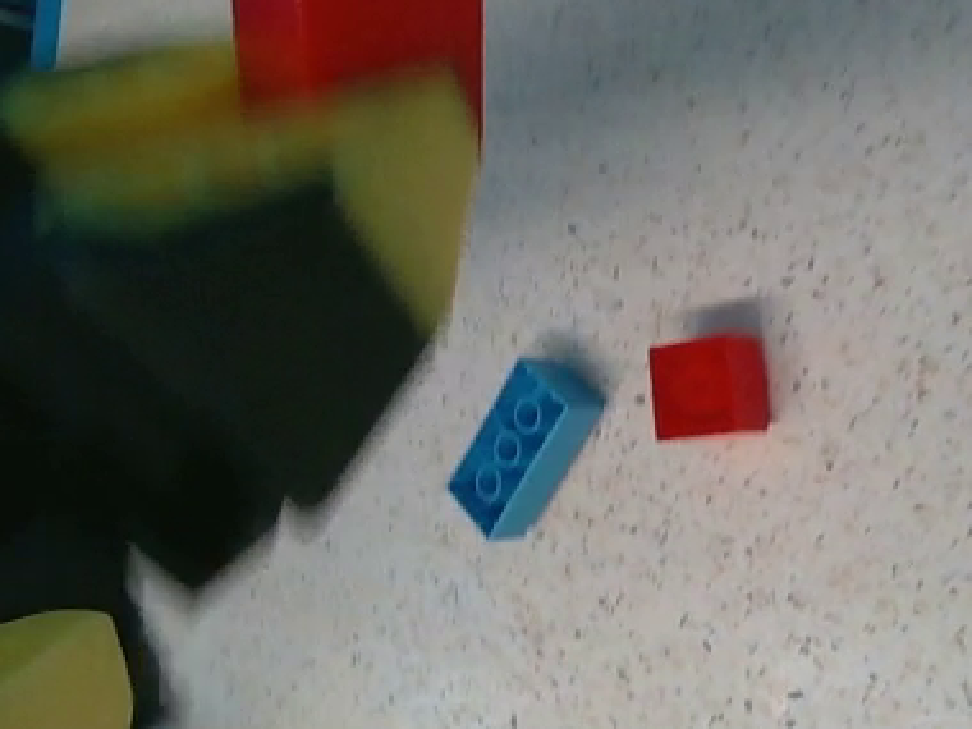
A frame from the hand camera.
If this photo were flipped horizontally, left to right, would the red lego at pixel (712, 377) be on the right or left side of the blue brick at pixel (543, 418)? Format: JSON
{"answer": "left"}
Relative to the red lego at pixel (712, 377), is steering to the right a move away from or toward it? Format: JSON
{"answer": "toward"}
